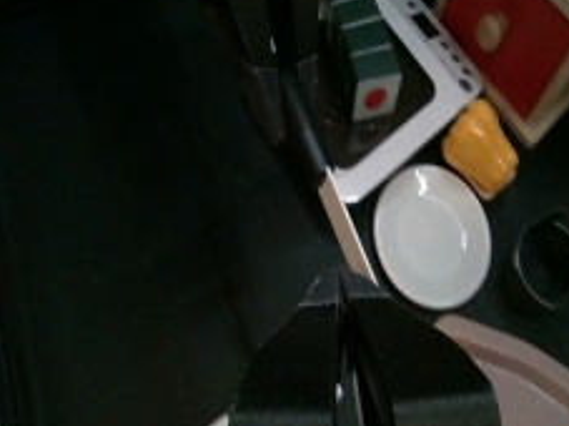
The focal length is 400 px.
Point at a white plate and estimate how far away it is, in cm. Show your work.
Position in the image: (429, 231)
Opposite edges: (374, 238), (490, 238)
Size in the image = 490 - 374 = 116 px
Physical size ≈ 9.9 cm
Depth = focal length * physical size / size in the image = 400 * 9.9 / 116 = 34.1 cm
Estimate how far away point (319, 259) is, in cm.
33.0
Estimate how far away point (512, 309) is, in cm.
32.3
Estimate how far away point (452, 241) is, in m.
0.332
